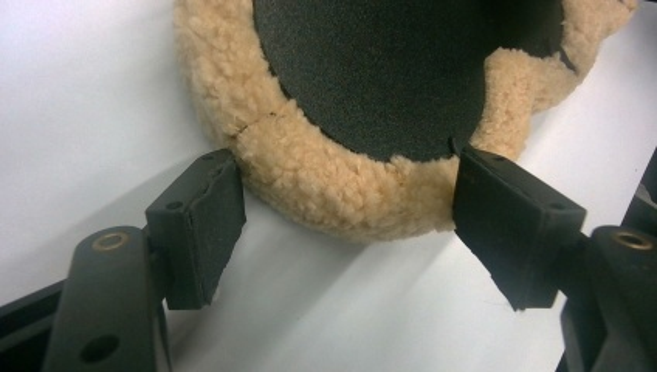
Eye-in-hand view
The estimated depth of the point at 68,75 from the camera is 4 in.
The camera sees the dark lobe located at 388,70 at a depth of 4 in.
The point at 361,67 sits 4 in from the camera.
The z-distance from the camera to the point at 447,211 is 4 in.
In camera coordinates, the point at 399,321 has a depth of 5 in.
The point at 296,103 is at a depth of 4 in.
From the camera's viewpoint, the farther of the point at 569,259 and the point at 285,354 is the point at 285,354.
